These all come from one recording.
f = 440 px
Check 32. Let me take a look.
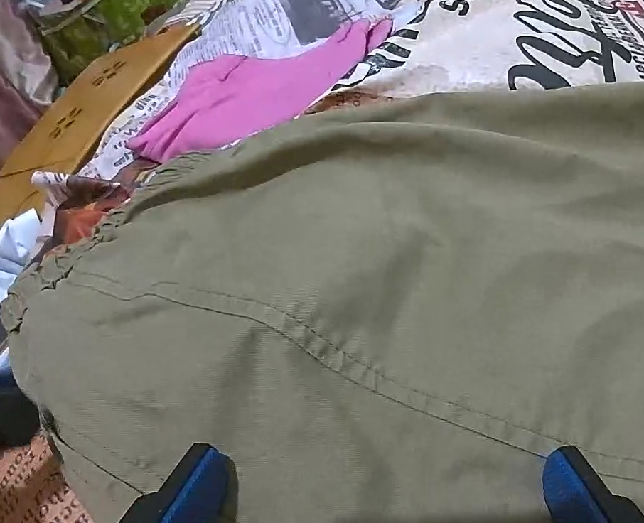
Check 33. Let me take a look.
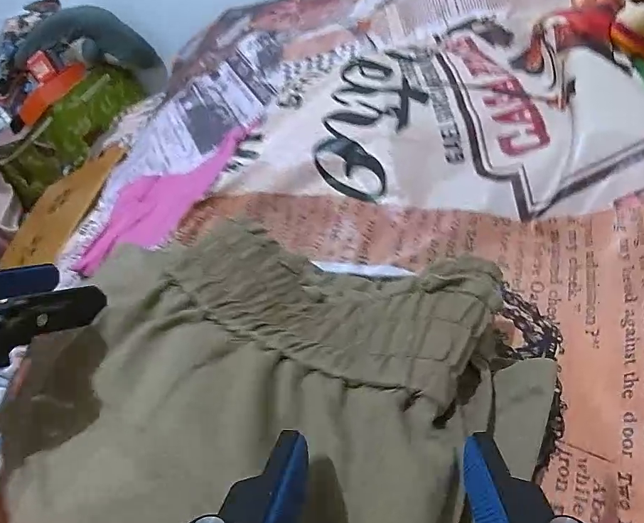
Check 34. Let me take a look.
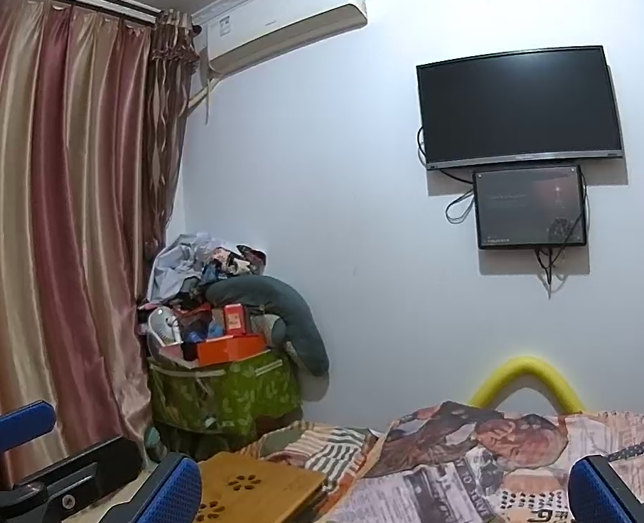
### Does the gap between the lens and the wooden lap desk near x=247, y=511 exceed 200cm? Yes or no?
no

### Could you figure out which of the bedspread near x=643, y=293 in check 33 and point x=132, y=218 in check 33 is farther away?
point x=132, y=218 in check 33

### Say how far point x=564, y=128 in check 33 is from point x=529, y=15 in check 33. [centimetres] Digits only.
20.8

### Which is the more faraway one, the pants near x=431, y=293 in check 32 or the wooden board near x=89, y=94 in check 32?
wooden board

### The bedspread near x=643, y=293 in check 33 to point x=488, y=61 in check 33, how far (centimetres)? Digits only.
28.7

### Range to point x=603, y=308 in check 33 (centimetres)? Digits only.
19.8

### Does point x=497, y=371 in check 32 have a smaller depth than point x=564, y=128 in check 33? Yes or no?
yes

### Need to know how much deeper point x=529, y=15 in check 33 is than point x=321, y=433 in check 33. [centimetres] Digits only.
24.8

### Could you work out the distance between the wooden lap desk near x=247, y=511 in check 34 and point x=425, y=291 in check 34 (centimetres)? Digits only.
115.1

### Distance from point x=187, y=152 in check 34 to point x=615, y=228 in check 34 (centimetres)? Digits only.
213.7

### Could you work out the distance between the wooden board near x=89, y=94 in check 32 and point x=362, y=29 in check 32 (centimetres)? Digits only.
58.2

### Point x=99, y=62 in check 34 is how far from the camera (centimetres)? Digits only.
187.3

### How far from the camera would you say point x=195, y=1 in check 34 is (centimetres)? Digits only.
213.2

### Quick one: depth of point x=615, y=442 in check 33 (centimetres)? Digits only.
14.7

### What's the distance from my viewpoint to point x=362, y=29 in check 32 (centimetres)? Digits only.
37.9

